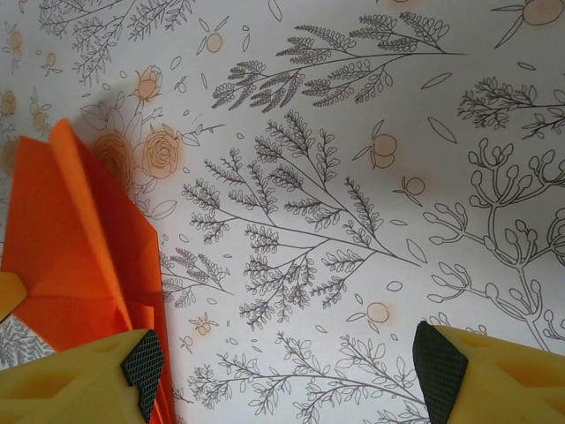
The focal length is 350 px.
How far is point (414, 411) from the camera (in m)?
0.142
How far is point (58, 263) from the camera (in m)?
0.194
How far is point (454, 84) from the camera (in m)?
0.127
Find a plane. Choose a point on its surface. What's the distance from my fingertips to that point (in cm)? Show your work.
Where the fingertips would meet: at (289, 343), depth ≈ 9.3 cm
Plane: at (75, 238), depth ≈ 20.0 cm
Ahead = object depth − fingertip depth = 20.0 − 9.3 = 10.7 cm
Right of the fingertips ≈ -12.4 cm
Down from the fingertips ≈ -2.0 cm
Straight-line distance = √(ahead² + right² + down²) = √(10.7² + (-12.4)² + (-2.0)²) = 16.5 cm
